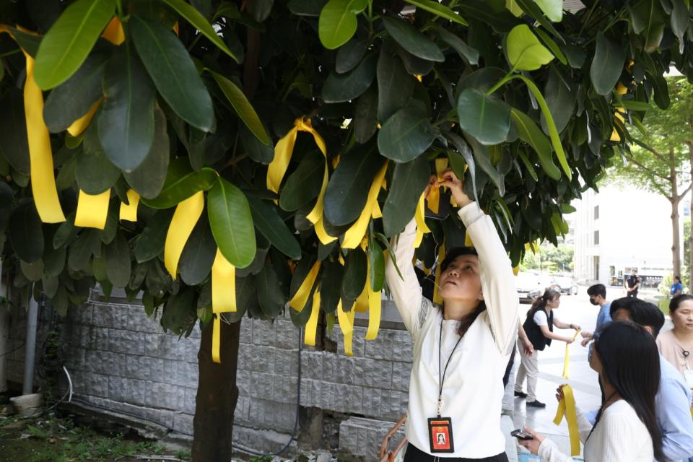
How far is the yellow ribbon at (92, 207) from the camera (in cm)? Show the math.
Opposite edges: (107, 190), (101, 229)
Actual size: about 5.4 cm
Size in pixels = sqrt((107 - 101)^2 + (229 - 190)^2) = 39 px
Focal length: about 550 px
Depth = focal length * actual size / size in pixels = 550 * 5.4 / 39 = 76.2 cm
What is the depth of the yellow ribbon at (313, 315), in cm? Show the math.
Opposite edges: (317, 290), (309, 346)
Actual size: about 13.4 cm
Size in pixels = sqrt((317 - 309)^2 + (346 - 290)^2) = 57 px
Depth = focal length * actual size / size in pixels = 550 * 13.4 / 57 = 129.3 cm
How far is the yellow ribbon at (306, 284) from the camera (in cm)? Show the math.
Opposite edges: (320, 262), (290, 307)
Actual size: about 12.0 cm
Size in pixels = sqrt((320 - 290)^2 + (307 - 262)^2) = 54 px
Depth = focal length * actual size / size in pixels = 550 * 12.0 / 54 = 122.2 cm
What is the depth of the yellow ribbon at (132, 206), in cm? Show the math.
Opposite edges: (131, 189), (127, 220)
Actual size: about 4.7 cm
Size in pixels = sqrt((131 - 127)^2 + (220 - 189)^2) = 31 px
Depth = focal length * actual size / size in pixels = 550 * 4.7 / 31 = 83.4 cm
